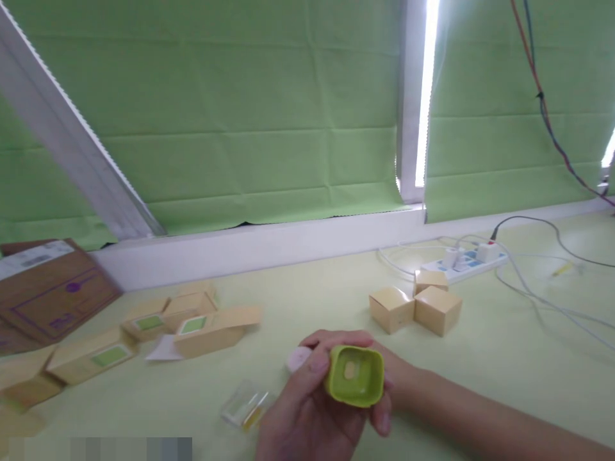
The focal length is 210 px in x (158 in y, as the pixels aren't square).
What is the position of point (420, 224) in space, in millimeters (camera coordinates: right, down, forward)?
(346, -23, 594)

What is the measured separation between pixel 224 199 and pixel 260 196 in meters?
0.094

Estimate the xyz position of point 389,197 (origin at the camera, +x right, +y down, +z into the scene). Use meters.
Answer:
(0.271, -0.143, 0.655)

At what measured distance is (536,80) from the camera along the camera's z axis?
45.4 centimetres

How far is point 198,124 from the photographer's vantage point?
52.3 centimetres

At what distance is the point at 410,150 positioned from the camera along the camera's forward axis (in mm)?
574

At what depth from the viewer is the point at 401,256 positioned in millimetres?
551

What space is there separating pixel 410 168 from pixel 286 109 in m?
0.388

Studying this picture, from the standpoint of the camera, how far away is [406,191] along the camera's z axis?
24.82 inches

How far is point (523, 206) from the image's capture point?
593 millimetres

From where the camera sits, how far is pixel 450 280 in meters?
0.391

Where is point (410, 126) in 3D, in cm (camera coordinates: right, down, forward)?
(28.7, -38.3, 54.7)

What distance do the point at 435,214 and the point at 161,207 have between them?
775 millimetres

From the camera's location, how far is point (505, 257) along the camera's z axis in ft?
1.356

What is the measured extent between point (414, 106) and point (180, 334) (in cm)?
81.4

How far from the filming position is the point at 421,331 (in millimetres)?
295

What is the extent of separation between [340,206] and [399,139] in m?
0.302
